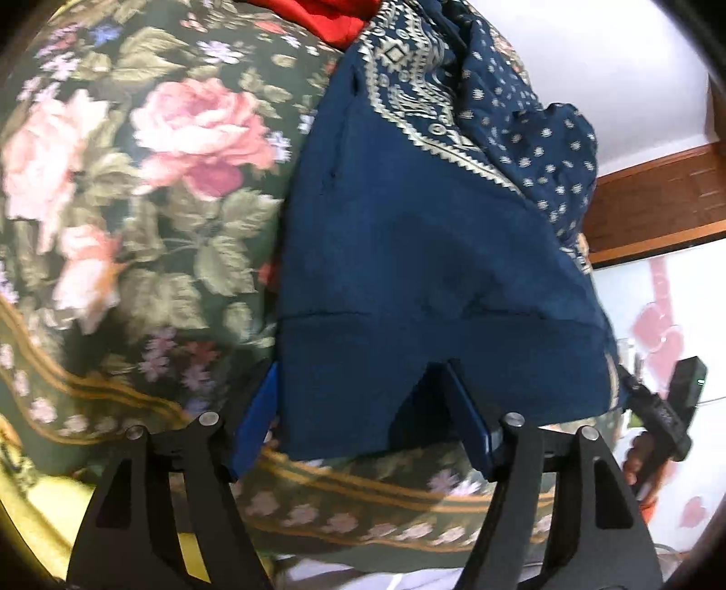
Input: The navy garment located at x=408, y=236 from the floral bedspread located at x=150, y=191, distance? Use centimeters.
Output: Estimated: 11.3 cm.
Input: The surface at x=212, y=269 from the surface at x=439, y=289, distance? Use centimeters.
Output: Estimated: 9.8 cm.
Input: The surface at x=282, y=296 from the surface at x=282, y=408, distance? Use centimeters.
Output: Estimated: 4.4 cm.
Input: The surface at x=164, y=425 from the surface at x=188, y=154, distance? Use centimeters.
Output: Estimated: 10.4 cm.
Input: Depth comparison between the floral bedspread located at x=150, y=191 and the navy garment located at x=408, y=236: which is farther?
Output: The navy garment is further.
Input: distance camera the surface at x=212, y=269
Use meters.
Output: Roughly 0.092 m.
